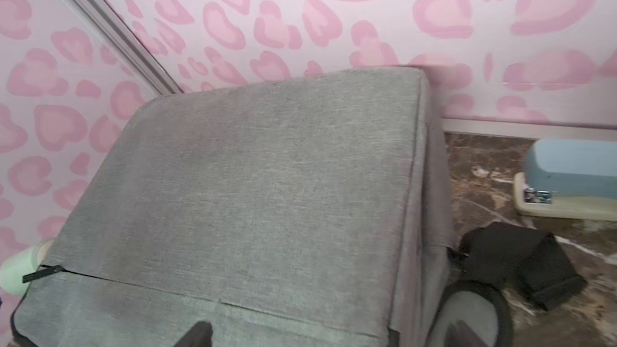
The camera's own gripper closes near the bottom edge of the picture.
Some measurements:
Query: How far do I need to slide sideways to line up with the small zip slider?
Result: left by 296 mm
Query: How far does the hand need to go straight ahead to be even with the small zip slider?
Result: 175 mm
